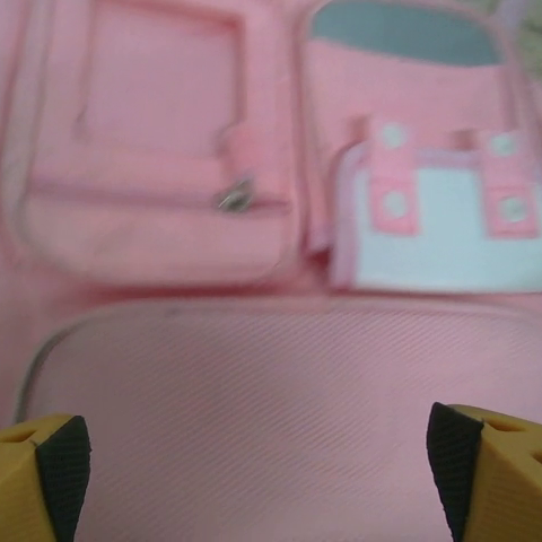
Sorting detections by x ascending, would the pink buckle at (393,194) come after or before an object sitting exactly at the image centre?
Options: after | before
=> after
On a round trip from its current spot to the pink buckle and back, does the gripper's outbound leg head left in the camera view?
Options: yes | no
=> no
If I flick the bag at (157,251) sideways toward whichever left-or-right border of the image is farthest, does it go right or left?
Options: left | right
=> right
